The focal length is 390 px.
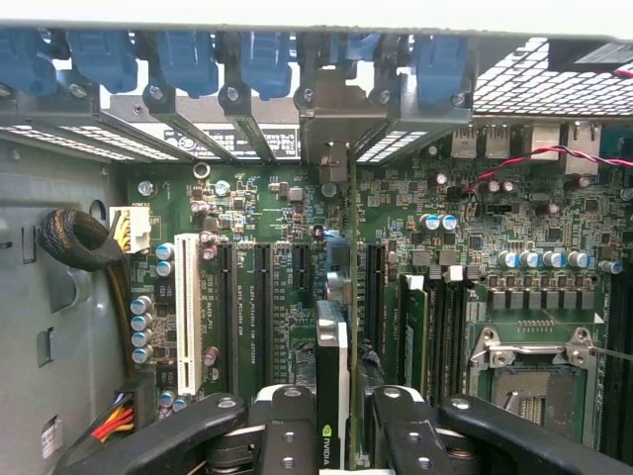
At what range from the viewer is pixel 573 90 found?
5.67 inches

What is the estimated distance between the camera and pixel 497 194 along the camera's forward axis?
0.22 meters

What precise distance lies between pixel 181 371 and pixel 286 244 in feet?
0.29

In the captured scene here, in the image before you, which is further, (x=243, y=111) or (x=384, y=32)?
(x=243, y=111)

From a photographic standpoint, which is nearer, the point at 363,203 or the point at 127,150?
the point at 127,150

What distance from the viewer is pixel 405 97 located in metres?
0.11

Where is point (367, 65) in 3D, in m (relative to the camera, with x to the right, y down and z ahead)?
(0.014, -0.048, 0.105)

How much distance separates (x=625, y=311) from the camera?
22.4 centimetres

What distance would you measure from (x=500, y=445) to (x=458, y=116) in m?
0.08

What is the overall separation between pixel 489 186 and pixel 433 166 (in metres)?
0.03

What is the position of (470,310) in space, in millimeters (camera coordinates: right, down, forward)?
(89, 39, 223)

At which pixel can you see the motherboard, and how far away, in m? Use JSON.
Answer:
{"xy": [278, 287], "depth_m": 0.219}

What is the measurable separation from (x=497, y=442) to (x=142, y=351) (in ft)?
0.60

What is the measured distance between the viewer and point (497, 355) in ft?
0.72

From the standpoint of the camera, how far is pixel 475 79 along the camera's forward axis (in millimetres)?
107

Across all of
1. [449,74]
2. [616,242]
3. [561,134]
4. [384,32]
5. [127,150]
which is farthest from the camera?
[616,242]

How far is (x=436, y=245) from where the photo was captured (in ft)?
0.72

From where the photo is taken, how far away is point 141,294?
0.21 m

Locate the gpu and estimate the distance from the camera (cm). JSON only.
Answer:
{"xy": [333, 397], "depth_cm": 13.2}
